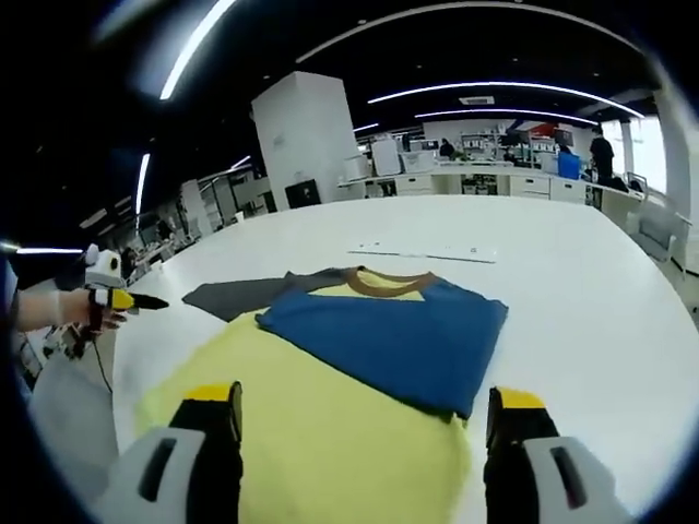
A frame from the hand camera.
Operator: The surface at column 280, row 120 closer than the yellow shirt near column 328, row 426?
Robot: No.
Operator: Need to know the nearer one: the surface at column 310, row 266 or the surface at column 492, row 141.
Robot: The surface at column 310, row 266.
Operator: So how far is the yellow shirt near column 328, row 426 from the surface at column 492, row 141?
Robot: 21.6 feet.
Operator: Of the surface at column 434, row 179 and the surface at column 392, row 222, is the latter farther from the camera?
Robot: No.
Operator: Report the depth value at the surface at column 270, row 122.
Robot: 7.9 feet.
Operator: Distance of the surface at column 323, row 102 from the lens?
Robot: 7.7 feet.
